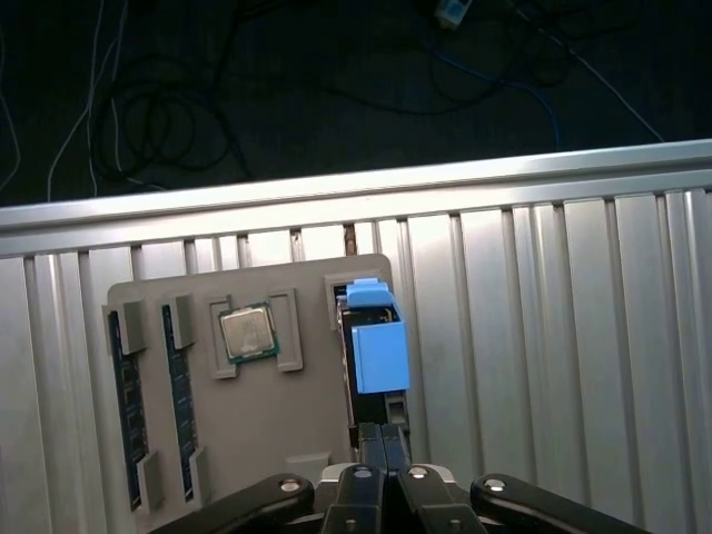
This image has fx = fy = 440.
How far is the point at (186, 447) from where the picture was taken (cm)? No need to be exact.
Maybe 30 cm.
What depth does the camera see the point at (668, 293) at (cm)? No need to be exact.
Approximately 33 cm.
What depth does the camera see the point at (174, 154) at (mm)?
Estimated at 1149 mm.
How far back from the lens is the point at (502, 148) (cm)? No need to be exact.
Roughly 116 cm from the viewpoint.
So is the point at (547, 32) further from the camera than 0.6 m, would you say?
Yes.
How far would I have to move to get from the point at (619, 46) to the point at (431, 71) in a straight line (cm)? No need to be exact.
Close to 51 cm.
